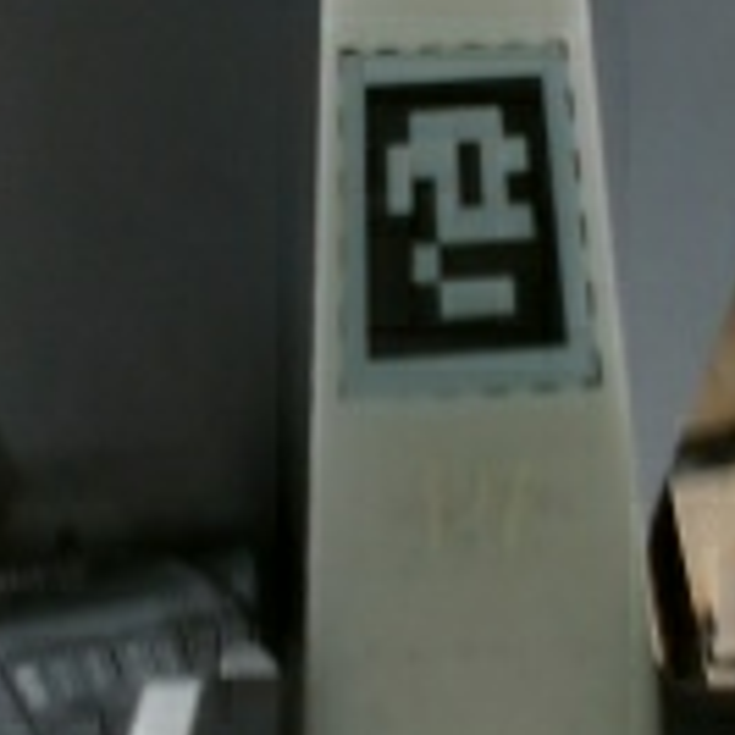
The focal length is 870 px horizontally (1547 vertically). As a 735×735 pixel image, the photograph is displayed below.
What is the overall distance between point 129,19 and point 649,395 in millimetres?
309

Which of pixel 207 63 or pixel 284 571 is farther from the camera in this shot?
pixel 284 571

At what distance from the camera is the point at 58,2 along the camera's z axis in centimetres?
30.3

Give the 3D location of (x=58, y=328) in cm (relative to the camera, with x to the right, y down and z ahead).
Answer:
(-13.6, -1.0, 39.4)

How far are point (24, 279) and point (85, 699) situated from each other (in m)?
0.221

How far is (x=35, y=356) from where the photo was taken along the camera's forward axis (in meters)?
0.403

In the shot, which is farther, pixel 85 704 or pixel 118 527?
pixel 85 704

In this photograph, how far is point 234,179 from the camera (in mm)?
357

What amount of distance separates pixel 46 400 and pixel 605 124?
266 millimetres

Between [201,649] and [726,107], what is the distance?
0.343 m

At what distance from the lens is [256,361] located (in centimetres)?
42.3

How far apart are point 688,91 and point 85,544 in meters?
0.339

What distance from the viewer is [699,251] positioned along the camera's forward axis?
420mm

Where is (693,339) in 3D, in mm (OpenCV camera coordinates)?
(176, -8, 462)

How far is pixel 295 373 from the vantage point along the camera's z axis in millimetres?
432

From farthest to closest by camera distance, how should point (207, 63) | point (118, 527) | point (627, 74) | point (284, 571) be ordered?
point (284, 571)
point (118, 527)
point (627, 74)
point (207, 63)

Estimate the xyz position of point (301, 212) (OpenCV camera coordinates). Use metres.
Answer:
(-0.028, -0.037, 0.371)

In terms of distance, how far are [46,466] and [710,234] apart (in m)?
0.334

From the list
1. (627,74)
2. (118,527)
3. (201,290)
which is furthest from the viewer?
(118,527)

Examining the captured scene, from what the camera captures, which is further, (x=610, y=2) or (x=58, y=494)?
(x=58, y=494)

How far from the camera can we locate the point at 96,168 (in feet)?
1.132

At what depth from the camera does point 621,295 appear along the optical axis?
0.430 m

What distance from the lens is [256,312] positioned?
1.325 ft
